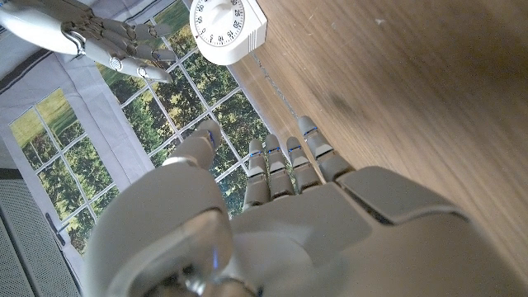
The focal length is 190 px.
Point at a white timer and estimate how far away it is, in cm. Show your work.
Position in the image: (228, 21)
Opposite edges: (192, 32), (265, 32)
Size in pixels = 265 - 192 = 73 px
Physical size ≈ 9.6 cm
Depth = focal length × physical size / size in pixels = 190 × 9.6 / 73 = 25.0 cm
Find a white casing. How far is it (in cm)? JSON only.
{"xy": [226, 54], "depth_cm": 24.8}
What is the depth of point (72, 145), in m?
0.665
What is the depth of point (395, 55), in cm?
11.4
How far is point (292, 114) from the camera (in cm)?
35.1
